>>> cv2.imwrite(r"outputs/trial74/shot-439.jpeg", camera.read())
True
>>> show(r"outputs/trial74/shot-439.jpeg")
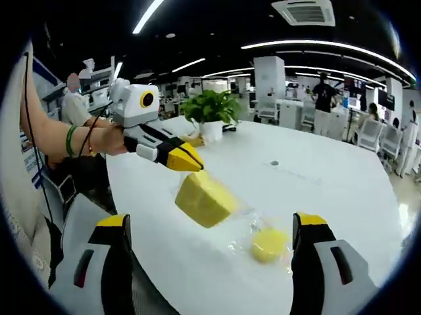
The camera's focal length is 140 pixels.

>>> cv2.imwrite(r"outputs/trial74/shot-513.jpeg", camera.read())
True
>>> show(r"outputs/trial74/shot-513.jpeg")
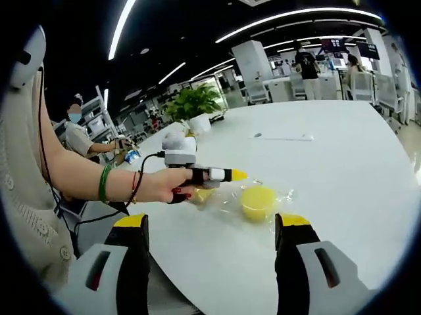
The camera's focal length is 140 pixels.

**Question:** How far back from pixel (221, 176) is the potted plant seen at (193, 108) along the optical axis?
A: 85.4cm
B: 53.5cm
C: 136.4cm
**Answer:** B

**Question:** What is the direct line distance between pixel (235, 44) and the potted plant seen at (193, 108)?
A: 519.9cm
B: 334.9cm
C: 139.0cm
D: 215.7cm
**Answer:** A

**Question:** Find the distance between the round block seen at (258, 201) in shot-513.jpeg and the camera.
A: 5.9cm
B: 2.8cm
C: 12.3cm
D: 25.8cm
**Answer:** D

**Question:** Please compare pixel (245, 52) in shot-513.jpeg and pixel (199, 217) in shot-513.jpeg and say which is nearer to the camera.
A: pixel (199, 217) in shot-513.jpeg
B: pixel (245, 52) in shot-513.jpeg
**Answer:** A

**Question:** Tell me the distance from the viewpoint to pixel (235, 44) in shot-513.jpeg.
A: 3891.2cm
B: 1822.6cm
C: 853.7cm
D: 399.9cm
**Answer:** D

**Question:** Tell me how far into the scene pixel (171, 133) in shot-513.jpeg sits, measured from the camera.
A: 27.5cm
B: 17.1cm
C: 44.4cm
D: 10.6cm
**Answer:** A

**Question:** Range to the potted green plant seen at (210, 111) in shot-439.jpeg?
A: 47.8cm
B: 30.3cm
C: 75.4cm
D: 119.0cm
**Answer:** C

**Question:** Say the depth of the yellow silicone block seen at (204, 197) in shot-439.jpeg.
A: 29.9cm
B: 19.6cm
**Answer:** B

